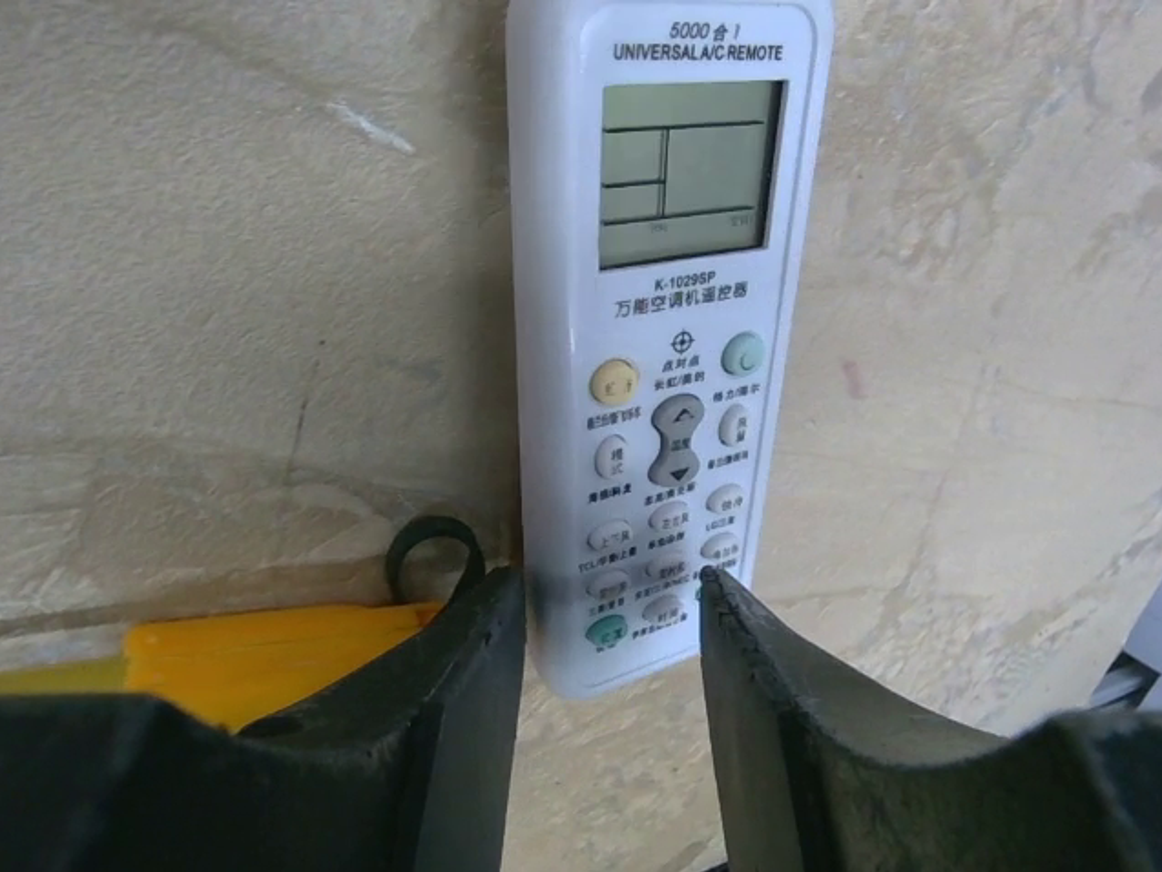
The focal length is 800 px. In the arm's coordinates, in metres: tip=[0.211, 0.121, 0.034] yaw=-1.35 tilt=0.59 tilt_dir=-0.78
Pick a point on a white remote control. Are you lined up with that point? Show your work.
White remote control: pixel (664, 92)
Spot straight below the gripper: (614, 588)
Offset right in the picture ≈ 0.007 m
Offset up in the picture ≈ 0.085 m
Picture right, in the arm's axes = (cos(yaw), sin(yaw)) = (cos(-1.35), sin(-1.35)) = (0.219, -0.976)
Picture up, in the arm's axes = (-sin(yaw), cos(yaw)) = (0.976, 0.219)
Move = offset right × picture right + offset up × picture up = 0.007 × (0.219, -0.976) + 0.085 × (0.976, 0.219) = (0.084, 0.012) m
Goal = tip + move = (0.211, 0.121) + (0.084, 0.012) = (0.295, 0.133) m
Distance to move = √(0.084² + 0.012²) = 0.085 m
Lined up (within 0.02 m)? 0.085 ≥ 0.02, so no
